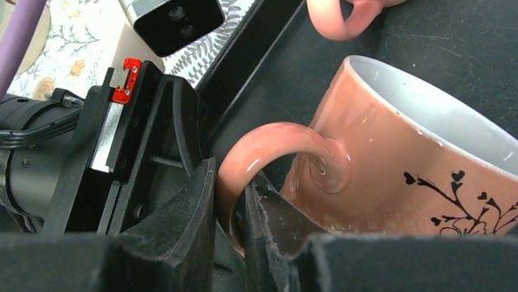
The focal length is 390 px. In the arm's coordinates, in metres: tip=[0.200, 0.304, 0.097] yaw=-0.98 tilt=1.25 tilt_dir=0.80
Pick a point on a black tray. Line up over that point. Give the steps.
Black tray: at (495, 35)
Where the gripper would land: (316, 194)
Offset right in the image ≈ 0.101 m
Offset up in the image ≈ 0.073 m
Image right, in the arm's axes = (cos(yaw), sin(yaw)) = (cos(-0.98), sin(-0.98)) = (0.557, -0.830)
Image up, in the arm's axes = (-sin(yaw), cos(yaw)) = (0.830, 0.557)
Move = offset right · image right + offset up · image up = 0.101 · (0.557, -0.830) + 0.073 · (0.830, 0.557) = (0.117, -0.043) m
New position = tip + move = (0.200, 0.304) + (0.117, -0.043) = (0.317, 0.261) m
Distance to move = √(0.117² + (-0.043)²) = 0.125 m
Lined up before moving (within 0.02 m)? 0.125 ≥ 0.02, so no
